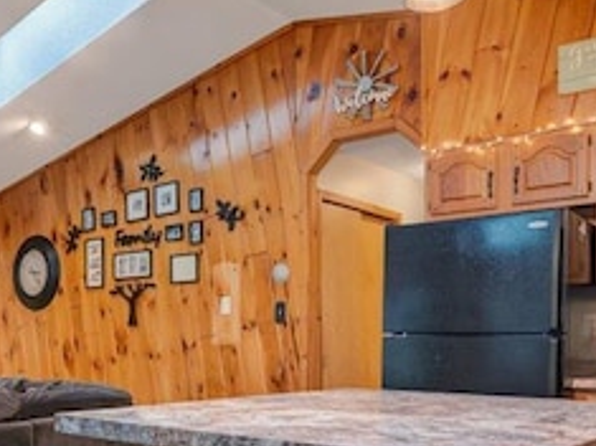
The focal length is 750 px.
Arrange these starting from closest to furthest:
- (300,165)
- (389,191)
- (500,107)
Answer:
(500,107) → (300,165) → (389,191)

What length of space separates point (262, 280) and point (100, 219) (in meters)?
1.75

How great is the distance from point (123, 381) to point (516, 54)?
143 inches

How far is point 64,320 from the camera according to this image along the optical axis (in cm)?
635

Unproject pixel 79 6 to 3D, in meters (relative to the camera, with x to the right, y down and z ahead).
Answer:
(-1.47, -1.43, 5.09)

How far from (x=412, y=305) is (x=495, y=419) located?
2379 millimetres

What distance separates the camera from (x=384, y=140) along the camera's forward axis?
18.1 feet

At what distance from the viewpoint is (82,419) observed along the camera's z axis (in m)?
1.45

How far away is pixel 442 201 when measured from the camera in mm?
4430

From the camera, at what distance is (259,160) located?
548 centimetres

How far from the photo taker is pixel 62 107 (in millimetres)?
5717

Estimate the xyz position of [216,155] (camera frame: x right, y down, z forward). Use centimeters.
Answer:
(-63, -48, 570)

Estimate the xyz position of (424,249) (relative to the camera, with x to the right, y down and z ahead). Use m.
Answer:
(0.61, 0.16, 4.08)

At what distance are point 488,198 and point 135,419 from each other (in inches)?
125

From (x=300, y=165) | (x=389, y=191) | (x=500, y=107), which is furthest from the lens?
(x=389, y=191)

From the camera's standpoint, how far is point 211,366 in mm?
5445

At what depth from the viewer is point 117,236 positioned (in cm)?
611

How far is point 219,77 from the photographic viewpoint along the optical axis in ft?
19.1

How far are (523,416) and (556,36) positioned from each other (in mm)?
3026

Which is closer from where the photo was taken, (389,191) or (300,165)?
(300,165)

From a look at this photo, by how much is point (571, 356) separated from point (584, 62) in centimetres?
148

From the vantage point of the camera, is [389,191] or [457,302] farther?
[389,191]
